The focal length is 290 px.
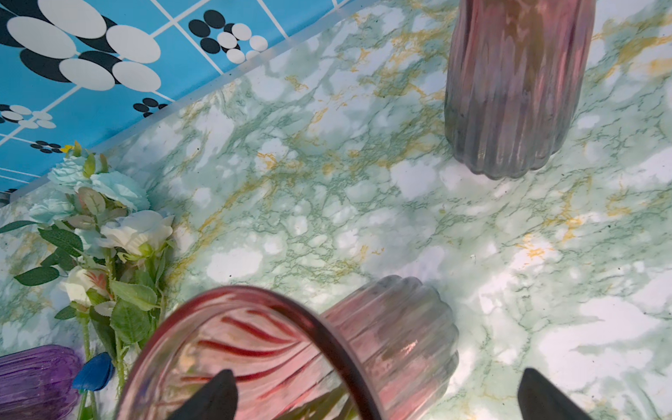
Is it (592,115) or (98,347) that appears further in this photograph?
(98,347)

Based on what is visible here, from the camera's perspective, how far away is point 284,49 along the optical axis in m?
0.407

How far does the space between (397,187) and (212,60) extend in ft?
1.166

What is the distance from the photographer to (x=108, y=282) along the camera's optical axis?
1.352 feet

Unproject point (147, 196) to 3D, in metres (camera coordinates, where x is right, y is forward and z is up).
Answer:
(-0.268, 0.455, 0.018)

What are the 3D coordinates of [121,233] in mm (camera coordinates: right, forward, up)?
(-254, 381, -27)

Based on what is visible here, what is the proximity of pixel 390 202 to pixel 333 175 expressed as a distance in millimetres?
75

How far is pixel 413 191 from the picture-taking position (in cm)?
29.0

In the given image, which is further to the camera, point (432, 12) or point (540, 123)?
point (432, 12)

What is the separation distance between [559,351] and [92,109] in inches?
27.73

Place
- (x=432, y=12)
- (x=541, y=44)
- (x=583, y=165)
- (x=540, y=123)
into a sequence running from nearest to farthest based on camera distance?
(x=541, y=44) → (x=540, y=123) → (x=583, y=165) → (x=432, y=12)

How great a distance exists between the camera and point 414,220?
28.4 cm

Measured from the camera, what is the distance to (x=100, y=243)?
39.0 centimetres

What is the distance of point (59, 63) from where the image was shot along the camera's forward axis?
0.456 meters

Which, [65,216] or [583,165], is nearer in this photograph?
[583,165]

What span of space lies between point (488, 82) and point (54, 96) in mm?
620

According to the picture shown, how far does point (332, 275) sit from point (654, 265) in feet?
0.902

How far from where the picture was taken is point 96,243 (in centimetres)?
40.9

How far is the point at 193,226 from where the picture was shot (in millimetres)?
409

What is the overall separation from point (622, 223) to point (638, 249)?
2.2 cm

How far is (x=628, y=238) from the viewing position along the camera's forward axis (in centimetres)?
20.6

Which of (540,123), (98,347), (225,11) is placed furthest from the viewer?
(98,347)

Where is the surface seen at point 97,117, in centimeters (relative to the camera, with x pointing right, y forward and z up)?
(-39.6, 54.4, 14.4)
